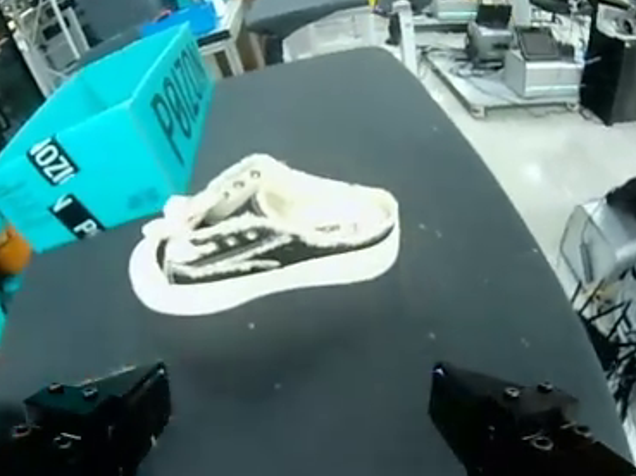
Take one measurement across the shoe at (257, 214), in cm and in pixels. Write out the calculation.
Real span ≈ 12.1 cm
Endpoints: (246, 159), (274, 292)
Span in the image = √((274 - 246)² + (292 - 159)²) = 136 px
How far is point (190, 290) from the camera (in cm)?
30.9
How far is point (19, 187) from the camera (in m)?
0.376
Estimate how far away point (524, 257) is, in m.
0.296
